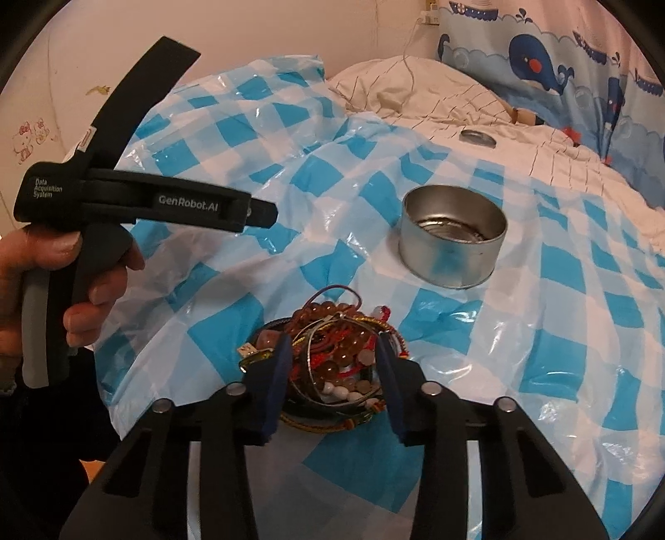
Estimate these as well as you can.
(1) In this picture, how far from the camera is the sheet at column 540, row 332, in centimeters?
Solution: Around 13.7cm
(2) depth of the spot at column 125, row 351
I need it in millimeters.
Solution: Around 155mm
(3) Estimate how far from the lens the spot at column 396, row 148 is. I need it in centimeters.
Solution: Around 31.9cm
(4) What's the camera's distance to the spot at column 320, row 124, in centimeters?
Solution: Around 39.1cm
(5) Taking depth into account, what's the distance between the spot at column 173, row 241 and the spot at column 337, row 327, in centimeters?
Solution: Around 19.4cm
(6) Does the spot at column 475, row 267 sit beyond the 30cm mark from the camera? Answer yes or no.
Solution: No
